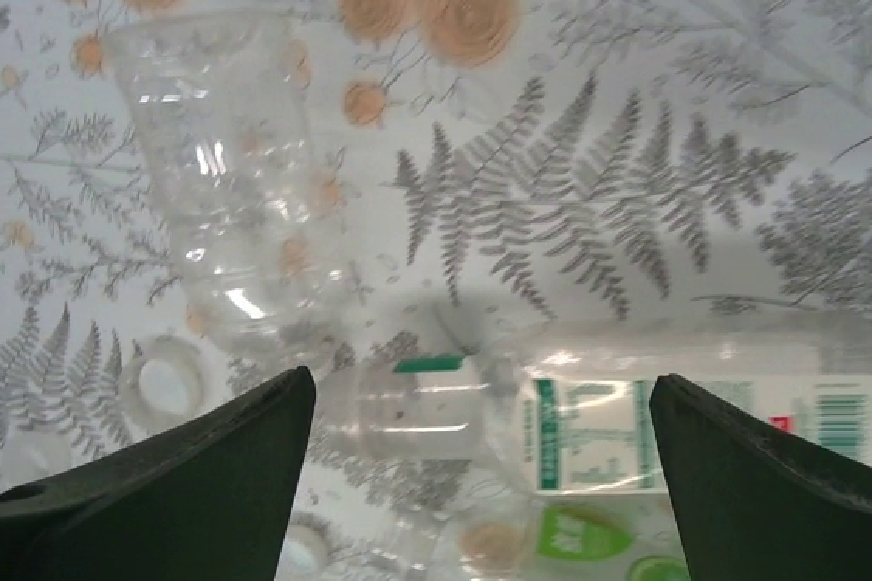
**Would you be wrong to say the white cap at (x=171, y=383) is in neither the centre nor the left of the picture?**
Yes.

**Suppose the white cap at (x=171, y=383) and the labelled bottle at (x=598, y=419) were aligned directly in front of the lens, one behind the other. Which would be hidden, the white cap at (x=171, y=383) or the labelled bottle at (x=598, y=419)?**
The white cap.

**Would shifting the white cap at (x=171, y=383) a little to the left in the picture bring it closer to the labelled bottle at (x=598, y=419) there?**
No.

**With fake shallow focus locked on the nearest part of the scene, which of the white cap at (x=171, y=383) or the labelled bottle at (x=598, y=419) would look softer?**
The white cap.

